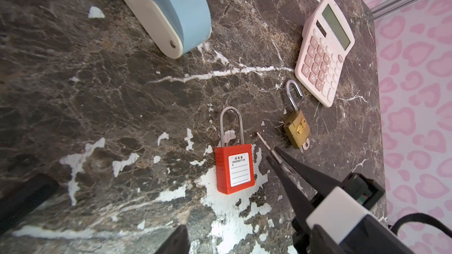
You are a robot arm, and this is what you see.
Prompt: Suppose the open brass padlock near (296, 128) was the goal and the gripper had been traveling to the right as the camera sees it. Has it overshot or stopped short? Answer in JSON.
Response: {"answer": "stopped short"}

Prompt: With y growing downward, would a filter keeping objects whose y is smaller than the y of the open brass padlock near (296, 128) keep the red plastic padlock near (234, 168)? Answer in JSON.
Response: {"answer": "no"}

